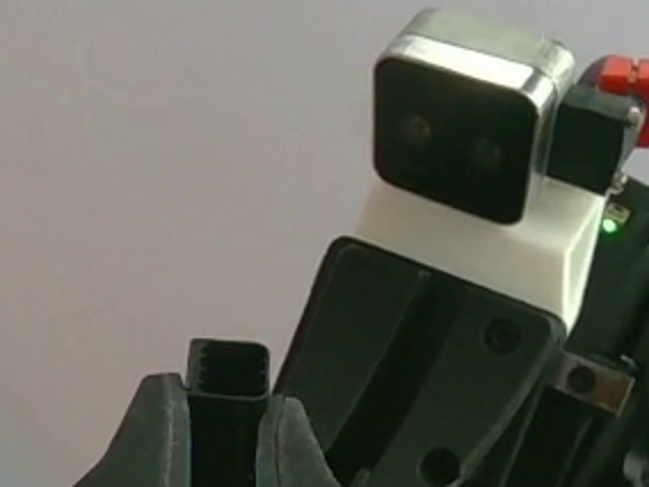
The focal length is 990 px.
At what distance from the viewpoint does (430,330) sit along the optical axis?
22.7 cm

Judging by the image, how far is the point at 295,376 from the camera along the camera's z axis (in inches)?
8.85

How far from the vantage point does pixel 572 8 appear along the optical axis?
2.332 ft

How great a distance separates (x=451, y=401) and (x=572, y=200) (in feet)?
0.198

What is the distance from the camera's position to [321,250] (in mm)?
716

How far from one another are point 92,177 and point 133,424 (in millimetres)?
649

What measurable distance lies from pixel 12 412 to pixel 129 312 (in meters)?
0.120

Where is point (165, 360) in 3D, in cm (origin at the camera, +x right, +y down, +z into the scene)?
(-11.9, 8.6, 72.1)

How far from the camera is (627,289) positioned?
30.4 centimetres

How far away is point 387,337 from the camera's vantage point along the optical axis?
224 millimetres

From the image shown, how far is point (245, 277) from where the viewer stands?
0.721 metres

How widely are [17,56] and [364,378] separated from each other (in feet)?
2.073

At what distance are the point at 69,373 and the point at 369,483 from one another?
565 mm

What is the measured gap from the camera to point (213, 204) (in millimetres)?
732

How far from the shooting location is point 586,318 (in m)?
0.298

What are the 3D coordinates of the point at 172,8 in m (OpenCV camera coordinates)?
(-0.118, -0.179, 0.756)

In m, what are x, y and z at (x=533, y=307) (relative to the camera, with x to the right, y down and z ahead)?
(0.046, 0.015, 0.226)
